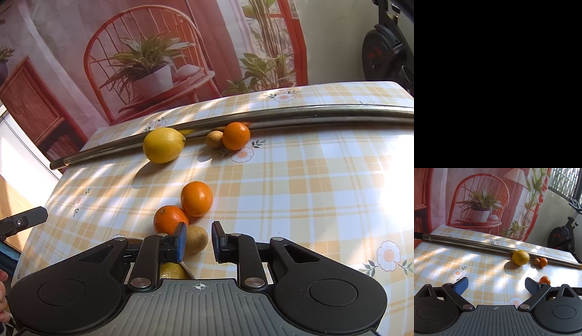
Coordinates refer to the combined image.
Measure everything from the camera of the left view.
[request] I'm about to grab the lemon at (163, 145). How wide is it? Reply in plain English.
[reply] Something like 5.7cm.
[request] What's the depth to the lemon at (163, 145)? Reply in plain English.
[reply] I'd say 26.2cm.
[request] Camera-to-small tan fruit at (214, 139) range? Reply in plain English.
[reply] I'd estimate 25.9cm.
